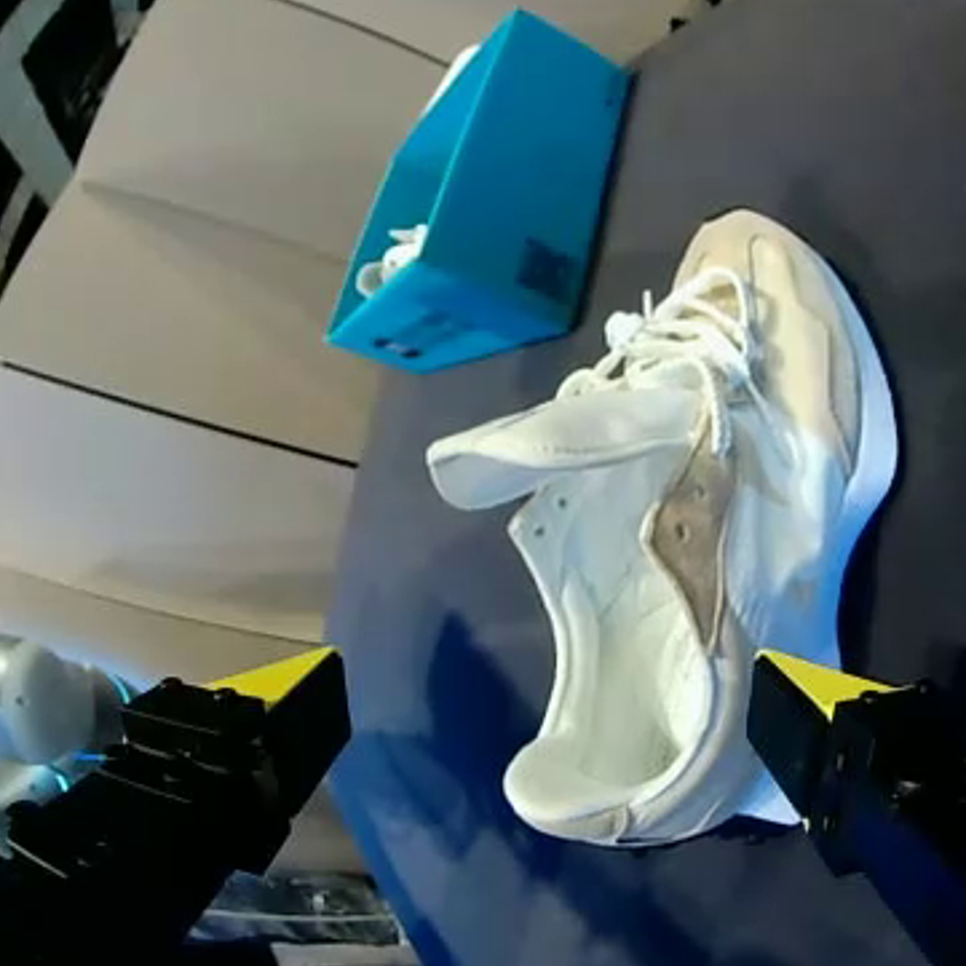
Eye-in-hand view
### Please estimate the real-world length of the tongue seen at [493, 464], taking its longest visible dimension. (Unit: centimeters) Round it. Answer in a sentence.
I'd say 9 cm.

